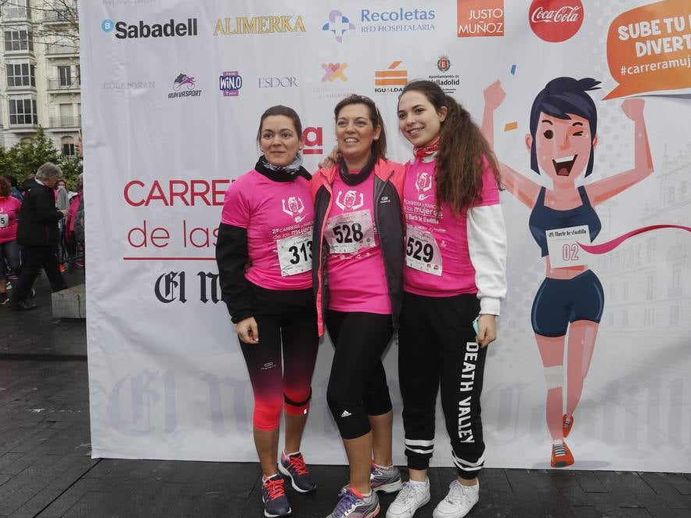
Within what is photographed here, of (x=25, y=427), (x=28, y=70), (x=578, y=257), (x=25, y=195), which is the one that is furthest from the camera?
(x=28, y=70)

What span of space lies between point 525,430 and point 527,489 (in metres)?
0.37

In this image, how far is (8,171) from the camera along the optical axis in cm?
2803

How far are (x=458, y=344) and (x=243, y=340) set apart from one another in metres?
1.04

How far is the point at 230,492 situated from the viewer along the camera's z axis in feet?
11.1

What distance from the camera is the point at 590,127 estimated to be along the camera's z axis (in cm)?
341

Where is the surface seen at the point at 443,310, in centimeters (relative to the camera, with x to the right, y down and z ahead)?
(46, 24, 287)

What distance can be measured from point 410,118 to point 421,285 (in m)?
0.78

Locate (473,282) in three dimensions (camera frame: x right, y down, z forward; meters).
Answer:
(0.60, 0.11, 2.87)

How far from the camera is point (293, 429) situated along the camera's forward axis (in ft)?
11.1

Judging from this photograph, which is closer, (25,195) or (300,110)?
(300,110)

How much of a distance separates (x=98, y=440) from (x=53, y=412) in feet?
3.45

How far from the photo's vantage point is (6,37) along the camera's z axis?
54.3 metres

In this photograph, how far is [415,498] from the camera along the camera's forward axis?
3.08 meters

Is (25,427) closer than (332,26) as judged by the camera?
No

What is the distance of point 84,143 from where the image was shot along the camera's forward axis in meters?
3.68

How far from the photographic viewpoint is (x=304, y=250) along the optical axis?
309 cm

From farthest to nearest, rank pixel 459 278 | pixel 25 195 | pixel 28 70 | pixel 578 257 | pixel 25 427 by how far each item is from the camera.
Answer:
pixel 28 70
pixel 25 195
pixel 25 427
pixel 578 257
pixel 459 278

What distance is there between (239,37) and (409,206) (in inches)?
59.4

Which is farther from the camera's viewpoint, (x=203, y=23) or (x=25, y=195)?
(x=25, y=195)

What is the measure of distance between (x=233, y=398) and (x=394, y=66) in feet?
7.16

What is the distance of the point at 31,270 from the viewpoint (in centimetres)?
878

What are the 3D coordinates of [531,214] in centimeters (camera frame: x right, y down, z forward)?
(106, -25, 349)
